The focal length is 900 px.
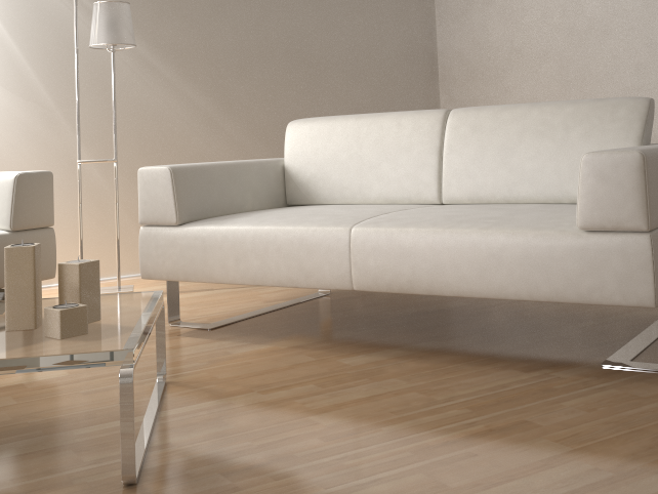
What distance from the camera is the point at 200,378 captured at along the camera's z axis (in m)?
2.60

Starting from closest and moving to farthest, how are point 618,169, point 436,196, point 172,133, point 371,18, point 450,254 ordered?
point 618,169
point 450,254
point 436,196
point 172,133
point 371,18

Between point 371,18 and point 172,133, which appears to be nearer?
point 172,133

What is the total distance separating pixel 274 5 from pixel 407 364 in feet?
9.75

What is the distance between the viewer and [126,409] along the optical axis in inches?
70.6

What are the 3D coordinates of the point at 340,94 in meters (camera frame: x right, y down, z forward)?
(0.07, -0.90, 5.28)

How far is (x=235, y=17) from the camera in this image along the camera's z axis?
4886 mm

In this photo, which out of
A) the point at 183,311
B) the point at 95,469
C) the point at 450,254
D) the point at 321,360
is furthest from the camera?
the point at 183,311

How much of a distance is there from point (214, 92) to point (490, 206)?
236cm

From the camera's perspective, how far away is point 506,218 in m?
2.55

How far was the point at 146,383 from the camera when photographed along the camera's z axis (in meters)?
2.57

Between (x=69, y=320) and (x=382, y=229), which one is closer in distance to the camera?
(x=69, y=320)

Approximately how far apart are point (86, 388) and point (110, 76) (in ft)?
7.89

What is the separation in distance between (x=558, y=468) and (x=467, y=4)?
4034mm

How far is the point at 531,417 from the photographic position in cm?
209

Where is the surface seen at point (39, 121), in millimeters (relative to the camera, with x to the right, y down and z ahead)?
(-1417, -613, 4405)

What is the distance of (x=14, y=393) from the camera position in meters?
2.55

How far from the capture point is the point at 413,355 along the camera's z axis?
2727mm

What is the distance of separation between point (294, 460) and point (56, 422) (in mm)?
674

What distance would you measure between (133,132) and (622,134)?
2673 millimetres

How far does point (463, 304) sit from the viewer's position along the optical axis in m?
3.47

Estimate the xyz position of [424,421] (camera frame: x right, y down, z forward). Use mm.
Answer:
(215, 381, 2103)

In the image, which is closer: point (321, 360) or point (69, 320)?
point (69, 320)
